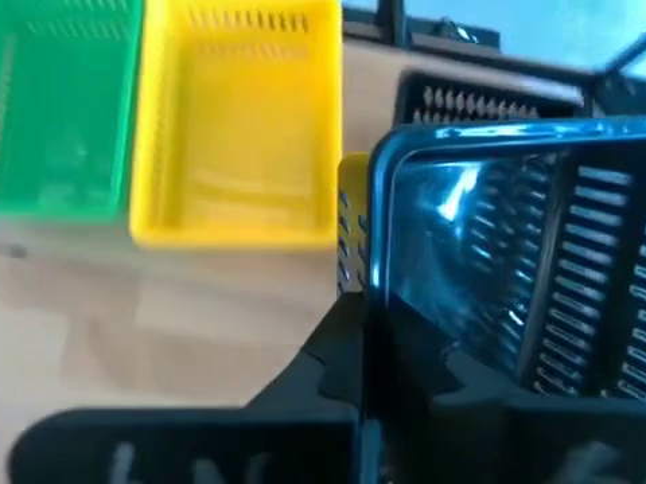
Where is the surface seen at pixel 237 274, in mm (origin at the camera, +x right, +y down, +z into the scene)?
(-66, 25, 334)

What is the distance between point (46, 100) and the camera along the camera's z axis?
0.301 meters

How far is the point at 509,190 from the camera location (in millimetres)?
146

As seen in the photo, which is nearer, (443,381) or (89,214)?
(443,381)

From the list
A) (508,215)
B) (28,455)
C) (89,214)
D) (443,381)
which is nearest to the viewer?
(28,455)

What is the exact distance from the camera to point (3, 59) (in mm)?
285

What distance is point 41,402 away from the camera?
31.0 centimetres

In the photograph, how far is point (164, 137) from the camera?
27.8 cm

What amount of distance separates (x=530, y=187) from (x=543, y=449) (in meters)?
0.128

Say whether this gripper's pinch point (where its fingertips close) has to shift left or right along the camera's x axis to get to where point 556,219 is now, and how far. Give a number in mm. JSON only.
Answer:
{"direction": "right", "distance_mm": 71}

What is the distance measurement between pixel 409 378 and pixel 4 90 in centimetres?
33.9

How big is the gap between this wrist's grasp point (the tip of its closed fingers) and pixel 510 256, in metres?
0.071

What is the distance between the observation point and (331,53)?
282mm

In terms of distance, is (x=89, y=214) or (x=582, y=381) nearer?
(x=582, y=381)

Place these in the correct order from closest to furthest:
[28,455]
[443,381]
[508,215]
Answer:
[28,455]
[443,381]
[508,215]

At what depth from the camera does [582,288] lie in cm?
14.9

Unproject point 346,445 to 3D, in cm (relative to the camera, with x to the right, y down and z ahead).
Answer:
(0.2, 1.6, 3.4)

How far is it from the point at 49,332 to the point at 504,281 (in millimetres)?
320

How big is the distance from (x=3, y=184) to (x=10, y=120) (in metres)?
0.044

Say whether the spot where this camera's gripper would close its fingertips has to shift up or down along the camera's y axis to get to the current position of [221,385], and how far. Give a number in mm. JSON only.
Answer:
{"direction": "down", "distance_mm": 87}

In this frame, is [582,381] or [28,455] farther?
[582,381]

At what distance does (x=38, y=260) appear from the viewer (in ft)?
1.077

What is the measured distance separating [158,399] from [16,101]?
9.09 inches

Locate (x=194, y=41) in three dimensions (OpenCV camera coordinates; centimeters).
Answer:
(-8.9, -13.9, 29.8)

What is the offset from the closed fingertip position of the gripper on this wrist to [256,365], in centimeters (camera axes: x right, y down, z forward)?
(-6.0, 7.3, 21.4)

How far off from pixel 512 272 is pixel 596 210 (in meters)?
0.033

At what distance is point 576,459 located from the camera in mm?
34
